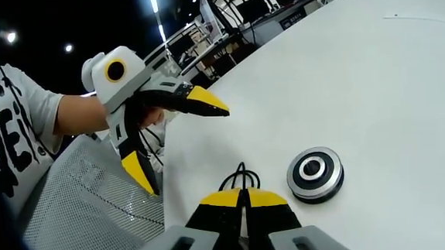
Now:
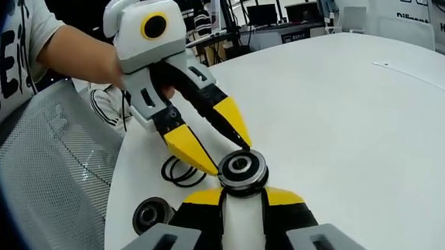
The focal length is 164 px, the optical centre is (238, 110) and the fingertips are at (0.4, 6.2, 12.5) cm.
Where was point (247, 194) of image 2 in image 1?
[324, 200]
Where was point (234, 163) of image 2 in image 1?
[304, 168]
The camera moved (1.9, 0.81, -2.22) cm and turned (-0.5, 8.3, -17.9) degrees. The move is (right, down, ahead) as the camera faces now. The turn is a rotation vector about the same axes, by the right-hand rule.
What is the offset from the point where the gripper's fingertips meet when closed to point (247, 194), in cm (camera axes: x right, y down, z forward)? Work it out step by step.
Same point in image 1: (324, 200)
Lens distortion: too large to triangulate
Depth ≈ 11.9 cm
Right of the camera ≈ 0.7 cm
Down from the camera ≈ 6.7 cm
Offset = (right, down, depth) - fingertips = (0.7, 6.7, 11.9) - (0.4, 6.2, 12.5) = (0.3, 0.5, -0.6) cm
Is that point where the fingertips would close? yes
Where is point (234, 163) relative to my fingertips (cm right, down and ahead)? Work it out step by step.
Same point in image 1: (304, 168)
Lens distortion: too large to triangulate
Depth ≈ 13.2 cm
Right of the camera ≈ -0.4 cm
Down from the camera ≈ 4.4 cm
Offset = (right, down, depth) - fingertips = (-0.4, 4.4, 13.2) - (0.4, 6.2, 12.5) = (-0.8, -1.8, 0.7) cm
Is that point where the fingertips would close? maybe
